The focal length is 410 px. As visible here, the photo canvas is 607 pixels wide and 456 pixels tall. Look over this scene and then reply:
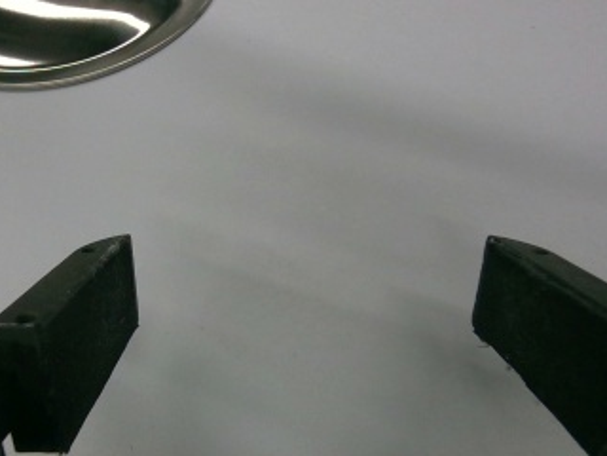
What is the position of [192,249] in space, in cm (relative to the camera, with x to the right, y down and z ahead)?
(-3.4, 0.7, 12.3)

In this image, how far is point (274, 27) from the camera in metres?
0.169

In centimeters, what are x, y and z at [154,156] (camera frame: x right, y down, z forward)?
(-5.1, -2.4, 13.8)

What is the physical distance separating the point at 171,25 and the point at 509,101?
0.440 feet

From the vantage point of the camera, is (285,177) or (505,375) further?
(285,177)

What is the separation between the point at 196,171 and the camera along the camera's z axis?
0.136 m

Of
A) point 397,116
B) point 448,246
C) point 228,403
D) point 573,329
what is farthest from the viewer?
point 397,116

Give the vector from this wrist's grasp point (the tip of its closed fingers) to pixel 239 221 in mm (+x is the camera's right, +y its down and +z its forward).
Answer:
(-19, -8, 15)

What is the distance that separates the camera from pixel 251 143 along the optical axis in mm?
142

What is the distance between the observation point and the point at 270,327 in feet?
0.370

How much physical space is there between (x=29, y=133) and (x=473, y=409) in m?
0.166

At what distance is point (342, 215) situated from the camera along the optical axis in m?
0.130

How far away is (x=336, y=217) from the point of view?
0.423 ft

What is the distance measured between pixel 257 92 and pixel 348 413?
0.112m

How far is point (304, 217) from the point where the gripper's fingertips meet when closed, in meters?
0.019

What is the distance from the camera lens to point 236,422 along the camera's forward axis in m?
0.101

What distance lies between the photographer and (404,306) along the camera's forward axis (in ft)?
0.384

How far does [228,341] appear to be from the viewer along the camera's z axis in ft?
0.363

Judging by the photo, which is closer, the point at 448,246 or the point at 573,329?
the point at 573,329

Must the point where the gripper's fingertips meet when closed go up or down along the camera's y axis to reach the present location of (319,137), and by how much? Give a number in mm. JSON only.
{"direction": "up", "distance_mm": 38}

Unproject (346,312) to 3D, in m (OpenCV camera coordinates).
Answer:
(0.012, 0.023, 0.116)

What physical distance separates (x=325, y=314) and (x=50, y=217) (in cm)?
9.2

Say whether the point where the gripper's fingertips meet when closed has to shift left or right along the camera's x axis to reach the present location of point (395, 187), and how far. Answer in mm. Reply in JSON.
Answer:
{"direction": "right", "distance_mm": 30}

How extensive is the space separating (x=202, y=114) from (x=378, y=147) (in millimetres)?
64

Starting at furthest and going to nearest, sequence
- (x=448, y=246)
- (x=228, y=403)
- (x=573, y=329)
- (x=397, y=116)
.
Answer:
(x=397, y=116), (x=448, y=246), (x=228, y=403), (x=573, y=329)

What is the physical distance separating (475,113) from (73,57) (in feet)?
0.508

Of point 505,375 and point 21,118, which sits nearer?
point 505,375
